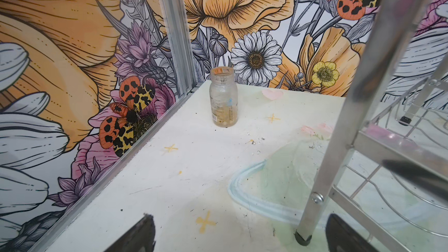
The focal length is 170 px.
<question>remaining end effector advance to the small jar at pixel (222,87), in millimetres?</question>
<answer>approximately 200 mm</answer>
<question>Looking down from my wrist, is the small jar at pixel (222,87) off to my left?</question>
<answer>yes</answer>
